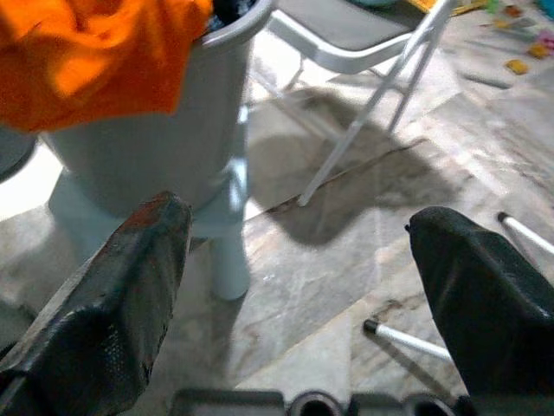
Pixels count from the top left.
Query: If I'm looking through this camera, how far away is the spot at (450, 89)? Answer in a sentence.
Result: From the viewpoint of this photo, the spot at (450, 89) is 132.2 cm away.
Query: In the actual world, the spot at (379, 251) is how far from the spot at (520, 295)? Answer in a sentence.
Result: The spot at (379, 251) and the spot at (520, 295) sit about 87.9 cm from each other.
Query: How much more remote from the camera is the spot at (202, 371) than the spot at (212, 230)? Answer in a sentence.
Result: The spot at (202, 371) is more remote from the camera than the spot at (212, 230) by 14.7 cm.
Query: How far away does the spot at (408, 324) sit from the point where this was shot? Answer in a sentence.
Result: The distance from the camera to the spot at (408, 324) comes out to 81.5 cm.
Query: Tell me the distance from the viewpoint to the spot at (379, 251). Answer in a sentence.
Result: The estimated depth of the spot at (379, 251) from the camera is 90.7 cm.
Query: Need the farther of the spot at (520, 295) and the spot at (164, 76) from the camera. Answer in a sentence.
Result: For the spot at (520, 295) versus the spot at (164, 76), the deeper object is the spot at (164, 76).
Query: I want to know how far the spot at (164, 76) is from the spot at (408, 324). Answer in a sentence.
Result: From the spot at (164, 76) to the spot at (408, 324) it is 76.7 cm.
